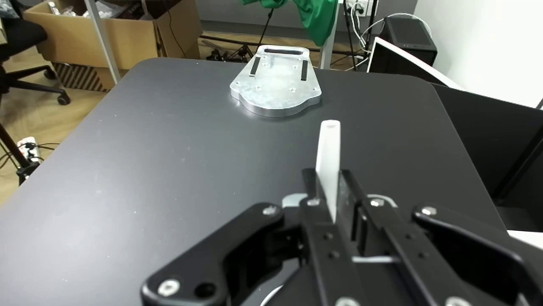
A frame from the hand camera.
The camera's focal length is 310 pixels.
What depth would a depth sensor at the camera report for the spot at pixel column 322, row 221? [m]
0.1 meters

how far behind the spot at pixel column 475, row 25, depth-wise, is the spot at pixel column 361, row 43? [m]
1.2 meters

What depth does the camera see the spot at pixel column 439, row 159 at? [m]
0.5 meters

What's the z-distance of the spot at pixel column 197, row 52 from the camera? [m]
2.4 meters

